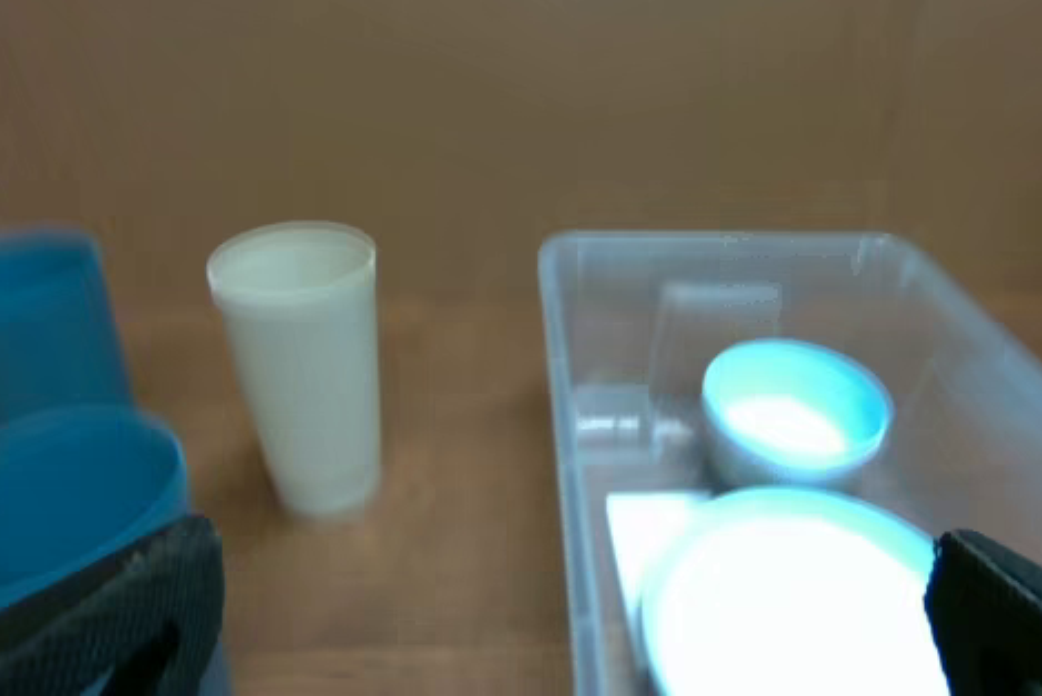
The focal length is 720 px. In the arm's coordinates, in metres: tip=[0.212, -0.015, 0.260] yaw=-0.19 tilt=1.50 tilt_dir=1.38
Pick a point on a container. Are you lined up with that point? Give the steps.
Container: pixel (1000, 463)
Spot straight below the gripper: below the image
Offset right in the image ≈ 0.265 m
Offset up in the image ≈ 0.258 m
Image right, in the arm's axes = (cos(yaw), sin(yaw)) = (cos(-0.19), sin(-0.19)) = (0.982, -0.189)
Image up, in the arm's axes = (-sin(yaw), cos(yaw)) = (0.189, 0.982)
Move = offset right * image right + offset up * image up = 0.265 * (0.982, -0.189) + 0.258 * (0.189, 0.982) = (0.309, 0.203) m
Target = tip + move = (0.212, -0.015) + (0.309, 0.203) = (0.521, 0.188) m
Length of the move = sqrt(0.309^2 + 0.203^2) = 0.370 m
Lined up (within 0.02 m)? 0.370 >= 0.02, so no
